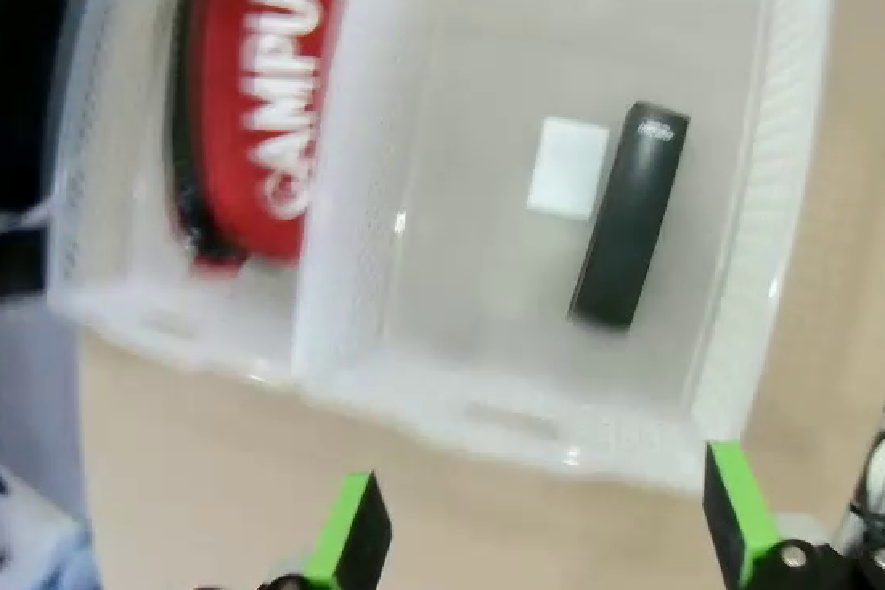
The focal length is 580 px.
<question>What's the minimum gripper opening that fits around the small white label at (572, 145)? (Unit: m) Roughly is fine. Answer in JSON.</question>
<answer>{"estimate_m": 0.04}</answer>
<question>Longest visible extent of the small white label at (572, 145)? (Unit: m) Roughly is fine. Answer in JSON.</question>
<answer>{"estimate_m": 0.05}</answer>
